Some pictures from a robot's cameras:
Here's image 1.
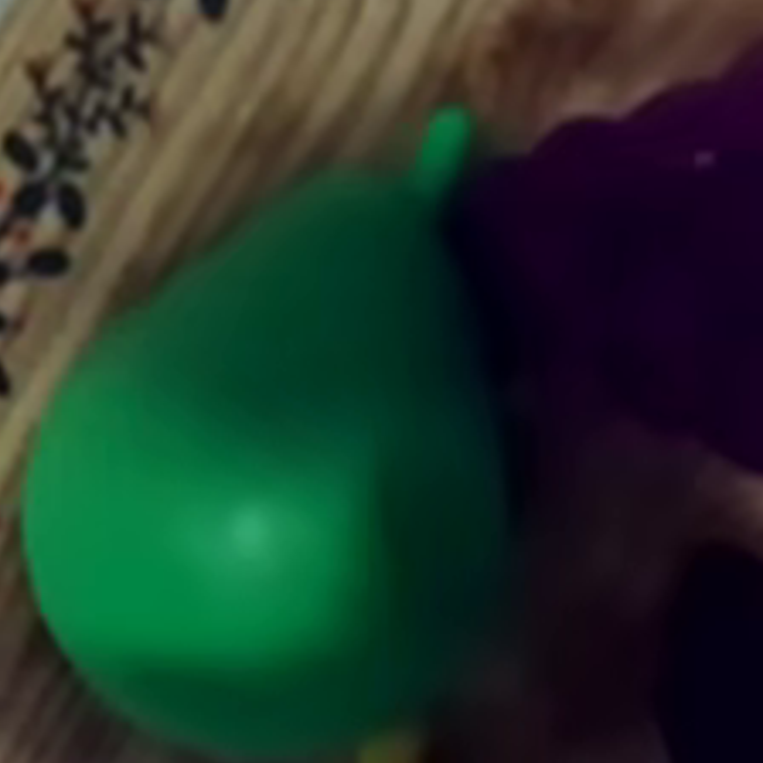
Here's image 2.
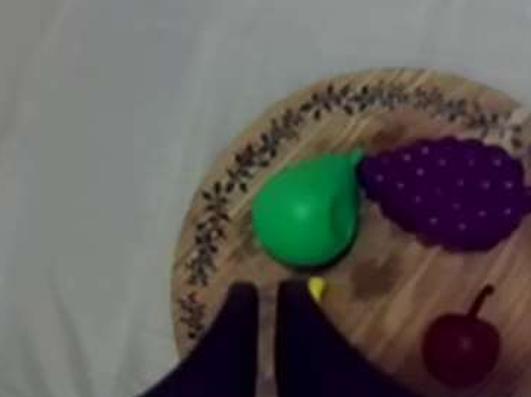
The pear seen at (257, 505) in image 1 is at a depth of 16.4 centimetres.
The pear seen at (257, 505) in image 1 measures 6.6 centimetres across.
